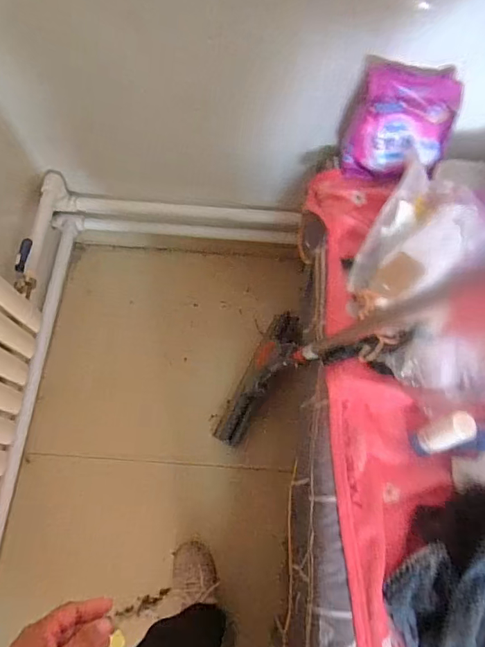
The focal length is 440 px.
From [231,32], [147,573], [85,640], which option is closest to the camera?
[85,640]

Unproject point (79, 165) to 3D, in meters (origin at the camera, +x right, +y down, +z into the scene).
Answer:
(-0.407, -0.395, 1.102)

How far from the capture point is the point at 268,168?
108.9 cm

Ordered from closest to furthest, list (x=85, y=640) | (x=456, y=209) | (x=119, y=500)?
(x=85, y=640), (x=456, y=209), (x=119, y=500)

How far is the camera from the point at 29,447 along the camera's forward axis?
1198mm

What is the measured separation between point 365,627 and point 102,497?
2.576 ft

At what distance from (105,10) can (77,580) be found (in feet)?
4.132

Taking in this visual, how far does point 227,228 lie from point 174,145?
257 millimetres

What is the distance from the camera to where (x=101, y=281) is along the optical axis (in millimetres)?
1271

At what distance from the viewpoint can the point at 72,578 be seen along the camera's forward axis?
1066 millimetres

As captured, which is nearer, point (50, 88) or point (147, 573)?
point (50, 88)

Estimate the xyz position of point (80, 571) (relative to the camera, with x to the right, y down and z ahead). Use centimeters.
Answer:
(-39.5, 60.4, 107.4)

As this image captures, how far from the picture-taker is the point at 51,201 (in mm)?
1067

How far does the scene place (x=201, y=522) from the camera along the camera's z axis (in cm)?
112.3

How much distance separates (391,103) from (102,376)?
100.4 cm

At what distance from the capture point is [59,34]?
2.897 feet

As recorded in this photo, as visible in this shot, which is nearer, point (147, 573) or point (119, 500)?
point (147, 573)

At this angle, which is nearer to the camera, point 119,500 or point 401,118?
point 401,118

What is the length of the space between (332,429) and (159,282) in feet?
2.478

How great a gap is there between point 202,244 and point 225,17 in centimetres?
54.8

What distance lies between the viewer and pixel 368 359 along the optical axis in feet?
2.463

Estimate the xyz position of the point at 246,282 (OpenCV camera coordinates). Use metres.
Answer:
(0.011, -0.118, 1.290)

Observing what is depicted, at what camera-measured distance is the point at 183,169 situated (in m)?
1.140
